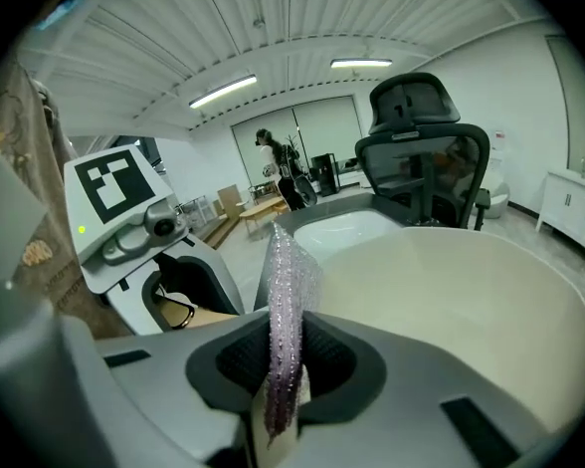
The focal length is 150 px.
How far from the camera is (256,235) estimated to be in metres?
2.743

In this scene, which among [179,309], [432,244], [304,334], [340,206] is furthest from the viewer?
[340,206]

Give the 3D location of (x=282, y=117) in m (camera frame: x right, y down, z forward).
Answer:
(-0.268, -2.956, 3.247)

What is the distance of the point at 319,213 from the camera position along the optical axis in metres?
0.594

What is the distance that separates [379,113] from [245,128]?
3.940 meters

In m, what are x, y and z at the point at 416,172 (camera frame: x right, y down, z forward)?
(0.281, -0.141, 0.270)

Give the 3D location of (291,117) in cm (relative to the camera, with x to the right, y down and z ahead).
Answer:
(-4.4, -296.0, 325.6)

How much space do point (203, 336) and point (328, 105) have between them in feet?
15.259

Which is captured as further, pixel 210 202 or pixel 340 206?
pixel 210 202

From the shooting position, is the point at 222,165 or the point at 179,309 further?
the point at 222,165

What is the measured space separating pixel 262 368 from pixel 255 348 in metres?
0.022

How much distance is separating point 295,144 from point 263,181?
130.0 centimetres

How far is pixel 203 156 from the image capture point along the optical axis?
343.5 cm

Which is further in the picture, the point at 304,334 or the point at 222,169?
the point at 222,169

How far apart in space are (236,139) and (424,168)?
13.989ft

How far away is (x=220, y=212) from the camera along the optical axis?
4098 millimetres

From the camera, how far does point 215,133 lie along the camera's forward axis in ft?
10.574

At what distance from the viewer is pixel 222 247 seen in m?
2.731

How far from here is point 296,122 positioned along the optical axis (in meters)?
3.326

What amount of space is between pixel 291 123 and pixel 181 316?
4.322 m

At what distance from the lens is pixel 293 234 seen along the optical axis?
499 mm

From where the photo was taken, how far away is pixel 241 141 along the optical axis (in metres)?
3.440

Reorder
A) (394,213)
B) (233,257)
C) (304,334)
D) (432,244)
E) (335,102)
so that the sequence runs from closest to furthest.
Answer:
(304,334) → (432,244) → (394,213) → (233,257) → (335,102)
